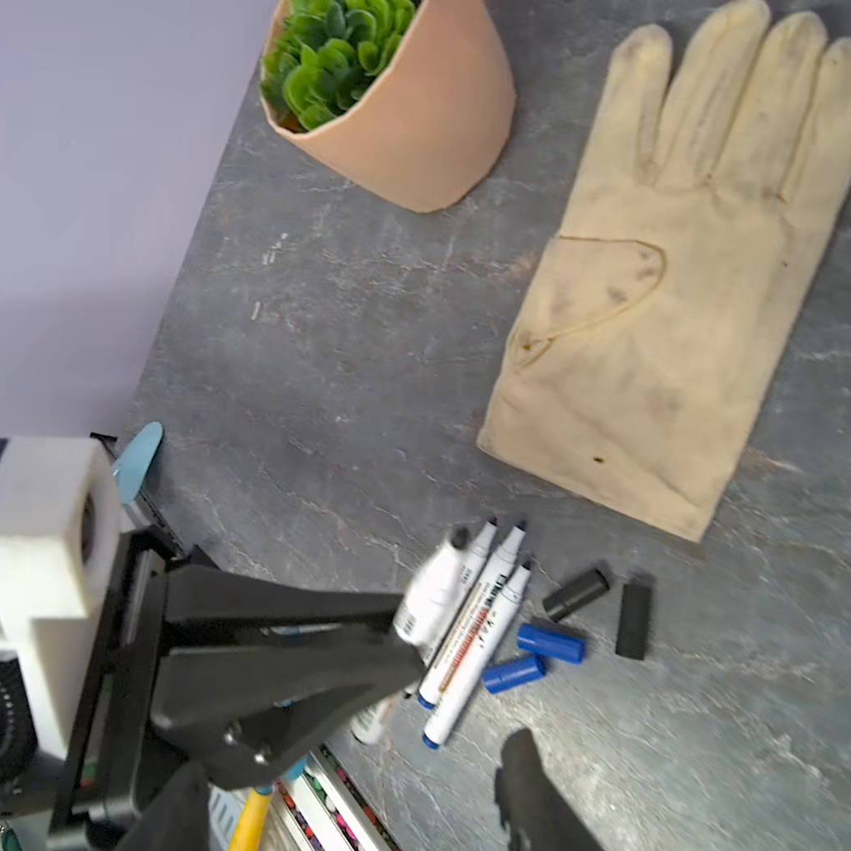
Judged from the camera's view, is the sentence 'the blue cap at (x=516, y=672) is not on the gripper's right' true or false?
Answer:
False
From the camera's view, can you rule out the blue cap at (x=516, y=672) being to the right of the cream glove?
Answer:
Yes
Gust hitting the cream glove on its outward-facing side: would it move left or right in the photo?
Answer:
Left
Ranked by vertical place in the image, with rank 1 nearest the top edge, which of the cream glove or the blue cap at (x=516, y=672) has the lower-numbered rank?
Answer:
The cream glove
